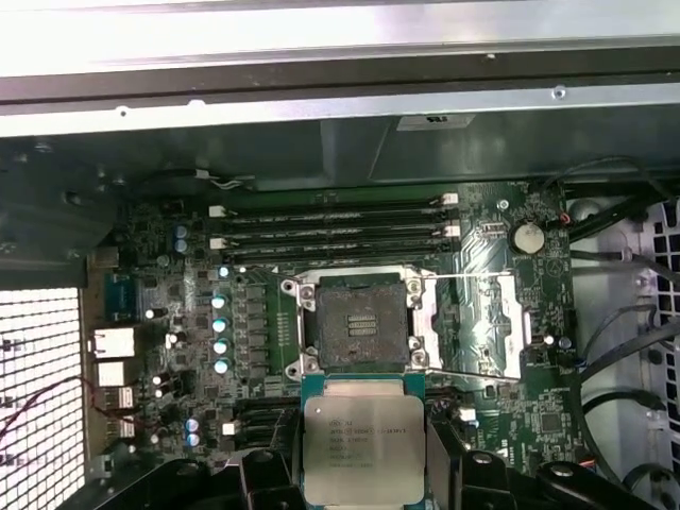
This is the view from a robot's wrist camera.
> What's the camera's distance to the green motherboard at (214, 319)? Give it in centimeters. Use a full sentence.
The z-distance from the camera to the green motherboard at (214, 319) is 27.5 centimeters.
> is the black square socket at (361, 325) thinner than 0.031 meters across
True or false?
false
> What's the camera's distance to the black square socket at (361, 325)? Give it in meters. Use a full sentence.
The range from the camera to the black square socket at (361, 325) is 0.275 meters.
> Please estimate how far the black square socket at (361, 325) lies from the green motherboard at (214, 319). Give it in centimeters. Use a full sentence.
The black square socket at (361, 325) and the green motherboard at (214, 319) are 9.7 centimeters apart.
